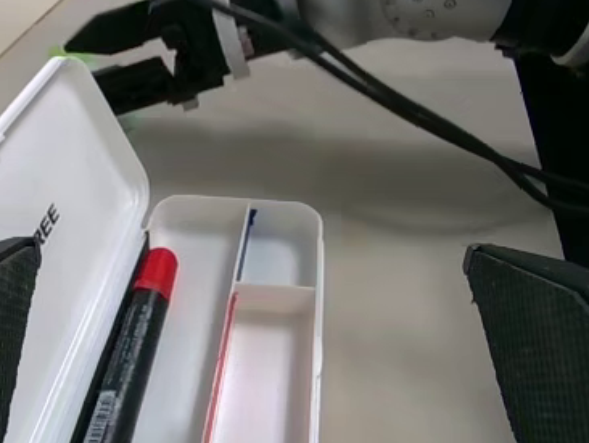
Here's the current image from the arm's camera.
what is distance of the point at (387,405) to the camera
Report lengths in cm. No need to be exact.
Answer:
27 centimeters
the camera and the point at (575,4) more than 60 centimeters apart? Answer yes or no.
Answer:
No
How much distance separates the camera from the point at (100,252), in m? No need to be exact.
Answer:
0.28 meters
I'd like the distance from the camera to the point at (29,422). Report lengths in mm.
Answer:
216 millimeters
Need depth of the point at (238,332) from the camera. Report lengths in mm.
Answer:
288 millimeters
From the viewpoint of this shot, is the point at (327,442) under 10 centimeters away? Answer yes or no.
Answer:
No
